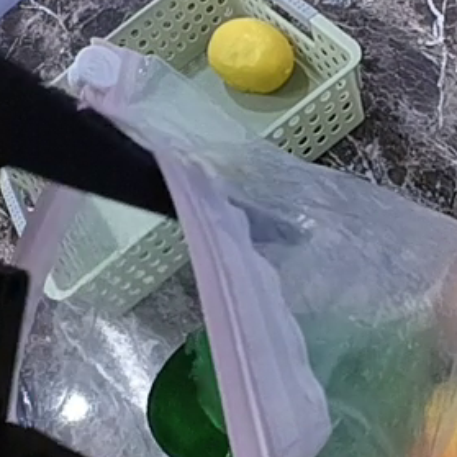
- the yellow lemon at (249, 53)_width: 74 mm
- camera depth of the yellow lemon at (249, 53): 468 mm
